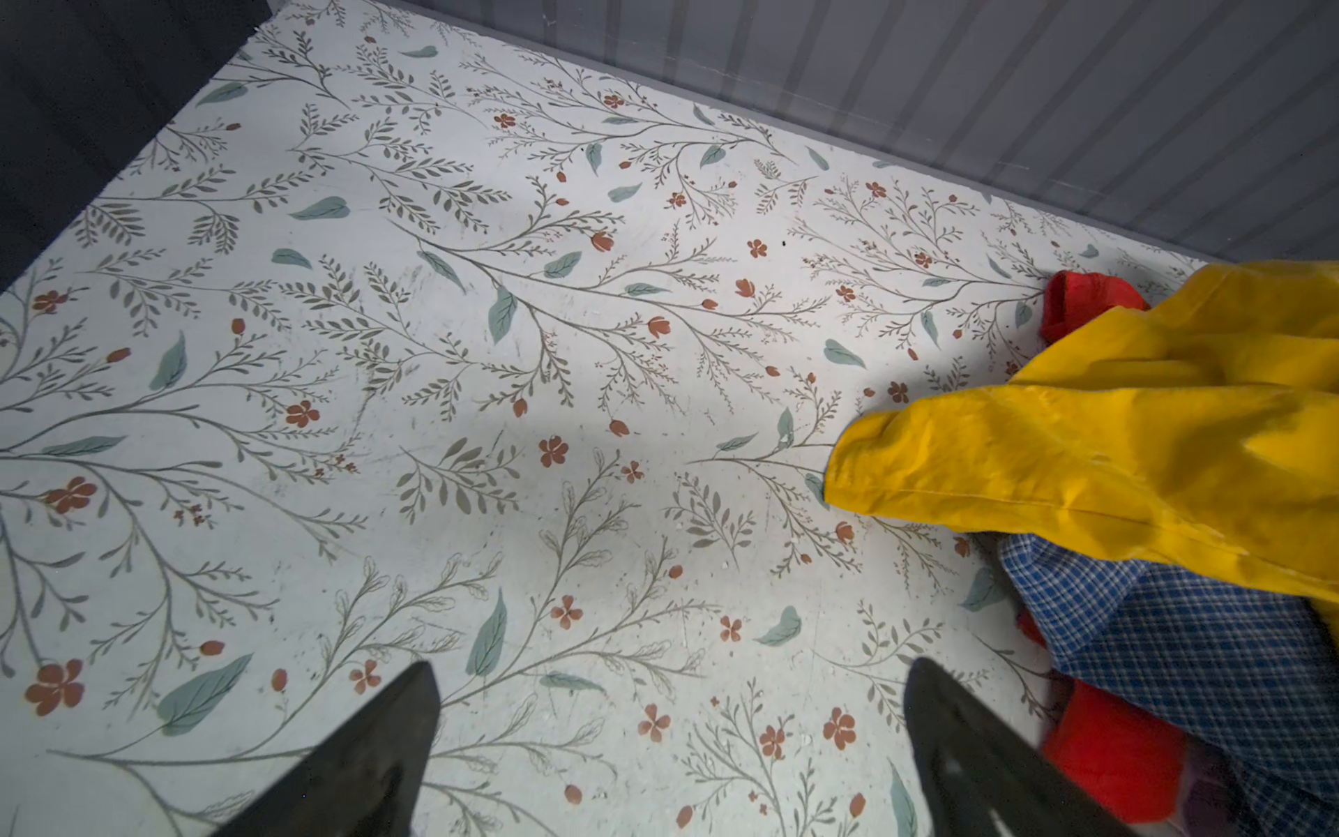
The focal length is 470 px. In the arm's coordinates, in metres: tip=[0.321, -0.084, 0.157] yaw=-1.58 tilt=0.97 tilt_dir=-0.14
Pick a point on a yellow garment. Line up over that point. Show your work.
Yellow garment: at (1155, 446)
Spot straight below the gripper: (607, 689)
Gap right in the image ≈ 0.259 m
Gap up in the image ≈ 0.098 m
Image right, in the arm's axes = (cos(yaw), sin(yaw)) = (cos(-1.58), sin(-1.58)) = (-0.009, -1.000)
Image up, in the arm's axes = (-sin(yaw), cos(yaw)) = (1.000, -0.009)
Move = gap right × image right + gap up × image up = 0.259 × (-0.009, -1.000) + 0.098 × (1.000, -0.009) = (0.096, -0.260) m
New position = tip + move = (0.321, -0.084) + (0.096, -0.260) = (0.417, -0.344) m
Distance to move = √(0.096² + (-0.260)²) = 0.277 m
Lined up before moving (within 0.02 m)? 0.277 ≥ 0.02, so no
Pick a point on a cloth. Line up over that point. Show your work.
Cloth: at (1211, 652)
Spot straight below the gripper: (607, 689)
Gap right in the image ≈ 0.269 m
Gap up in the image ≈ 0.012 m
Image right, in the arm's axes = (cos(yaw), sin(yaw)) = (cos(-1.58), sin(-1.58)) = (-0.009, -1.000)
Image up, in the arm's axes = (-sin(yaw), cos(yaw)) = (1.000, -0.009)
Move = gap right × image right + gap up × image up = 0.269 × (-0.009, -1.000) + 0.012 × (1.000, -0.009) = (0.010, -0.269) m
New position = tip + move = (0.321, -0.084) + (0.010, -0.269) = (0.331, -0.353) m
Distance to move = √(0.010² + (-0.269)²) = 0.269 m
Lined up before moving (within 0.02 m)? 0.269 ≥ 0.02, so no
